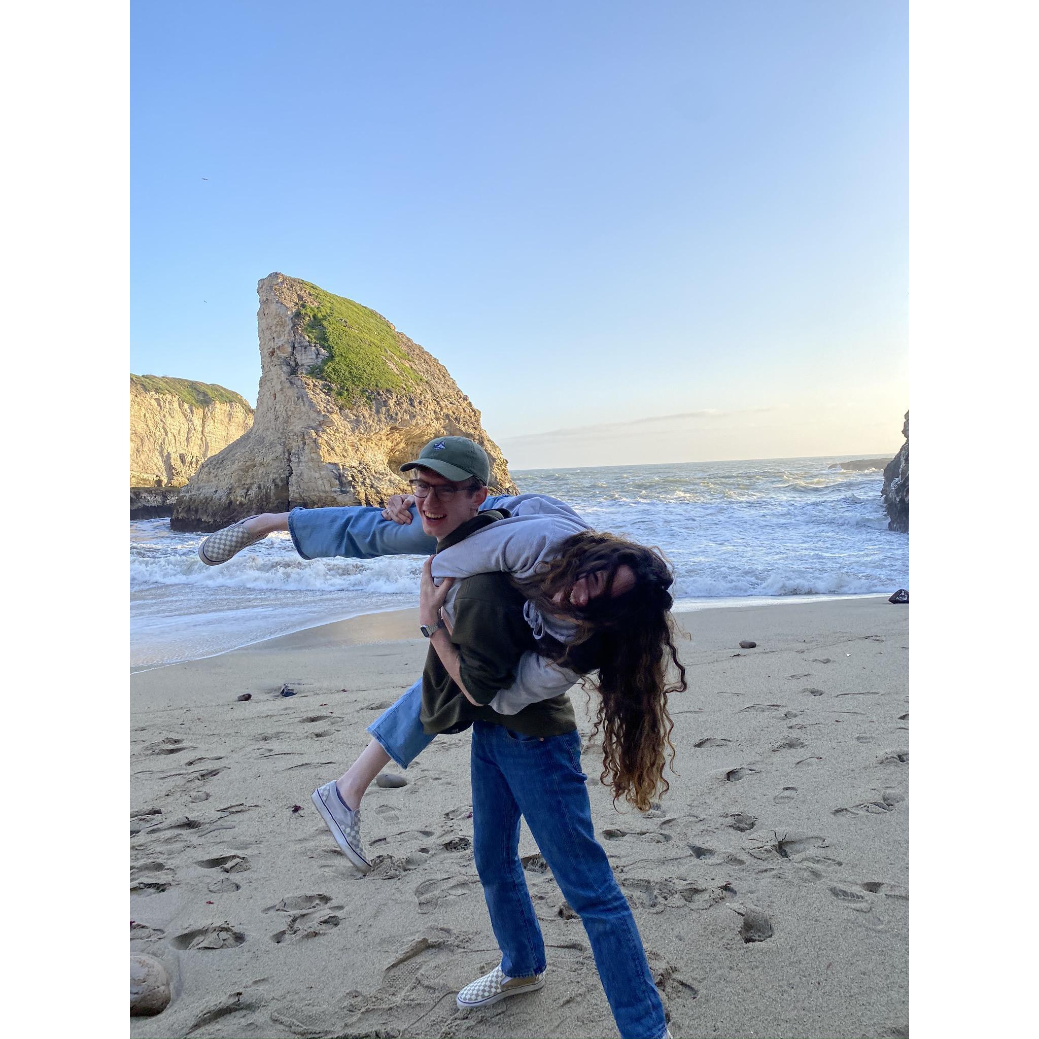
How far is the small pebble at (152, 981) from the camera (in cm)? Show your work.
Edge pixels: (149, 954), (148, 1016)
Actual size: about 18.7 cm
Size in pixels = sqrt((149 - 148)^2 + (1016 - 954)^2) = 62 px
Focal length: about 740 px
Distance = focal length * actual size / size in pixels = 740 * 18.7 / 62 = 223.2 cm
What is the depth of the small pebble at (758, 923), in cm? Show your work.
Edge pixels: (740, 929), (773, 929)
Actual size: about 11.5 cm
Size in pixels = 773 - 740 = 33 px
Distance = focal length * actual size / size in pixels = 740 * 11.5 / 33 = 257.9 cm
